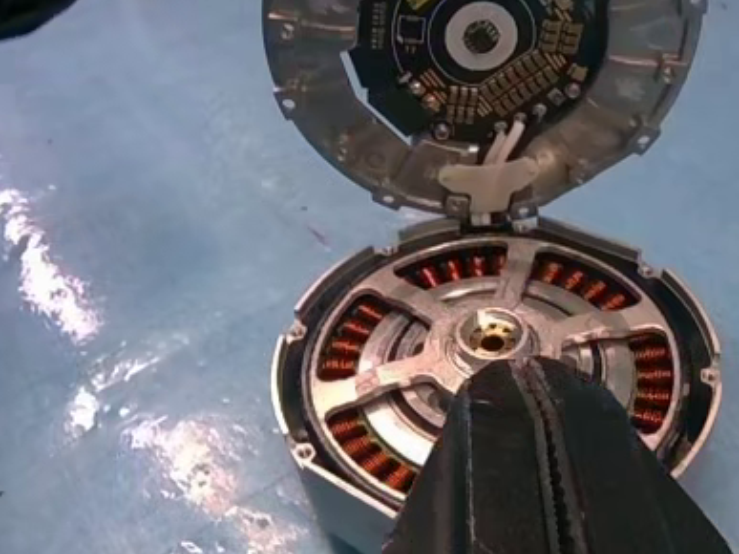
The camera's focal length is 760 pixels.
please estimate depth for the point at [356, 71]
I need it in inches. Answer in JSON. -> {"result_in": 7.0}
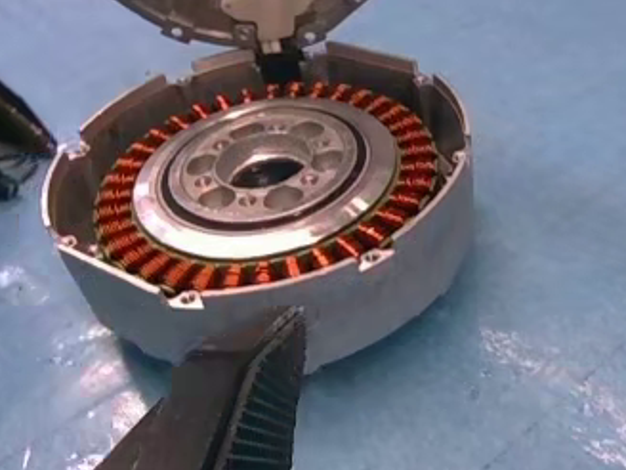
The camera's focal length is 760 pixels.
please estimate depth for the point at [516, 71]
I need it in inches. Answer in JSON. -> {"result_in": 9.7}
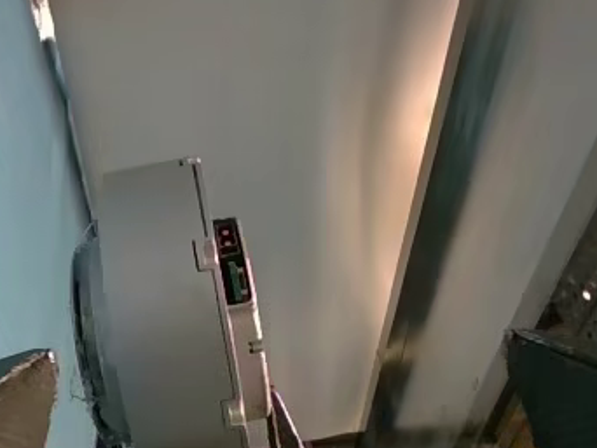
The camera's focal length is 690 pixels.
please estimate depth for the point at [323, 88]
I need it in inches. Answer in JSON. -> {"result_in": 32.5}
